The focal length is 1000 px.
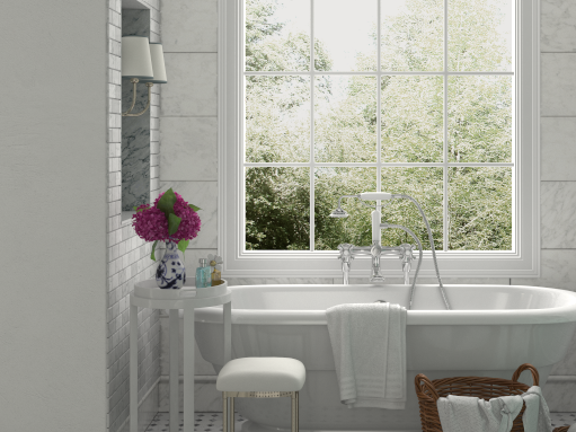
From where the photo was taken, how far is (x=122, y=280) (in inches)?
190

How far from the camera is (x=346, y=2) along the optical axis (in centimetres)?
1060

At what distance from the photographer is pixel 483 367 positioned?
468 centimetres

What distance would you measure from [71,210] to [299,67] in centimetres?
644

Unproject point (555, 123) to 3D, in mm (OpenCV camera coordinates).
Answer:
(1514, -521, 5563)

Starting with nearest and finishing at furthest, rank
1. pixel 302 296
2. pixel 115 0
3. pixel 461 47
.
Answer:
pixel 115 0 → pixel 302 296 → pixel 461 47

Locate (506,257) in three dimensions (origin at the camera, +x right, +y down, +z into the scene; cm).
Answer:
(124, 24, 563)

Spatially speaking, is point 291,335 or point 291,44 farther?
point 291,44

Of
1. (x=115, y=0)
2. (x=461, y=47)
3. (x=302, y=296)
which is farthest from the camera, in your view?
(x=461, y=47)

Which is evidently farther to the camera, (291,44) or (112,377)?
(291,44)

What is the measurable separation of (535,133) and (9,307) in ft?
9.68

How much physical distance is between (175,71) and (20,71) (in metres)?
1.30

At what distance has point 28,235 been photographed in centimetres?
455

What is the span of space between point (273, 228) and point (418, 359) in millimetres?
6224

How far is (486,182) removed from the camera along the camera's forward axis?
10665 millimetres

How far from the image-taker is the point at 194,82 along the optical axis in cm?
566

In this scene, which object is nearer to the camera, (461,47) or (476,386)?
(476,386)

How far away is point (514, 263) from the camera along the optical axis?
5.64 m

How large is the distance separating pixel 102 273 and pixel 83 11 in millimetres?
1169

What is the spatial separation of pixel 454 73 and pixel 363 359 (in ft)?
6.17

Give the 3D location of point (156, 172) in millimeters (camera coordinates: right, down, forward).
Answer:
(-731, -248, 5607)

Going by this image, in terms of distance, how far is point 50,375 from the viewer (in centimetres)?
460

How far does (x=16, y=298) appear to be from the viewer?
4580mm
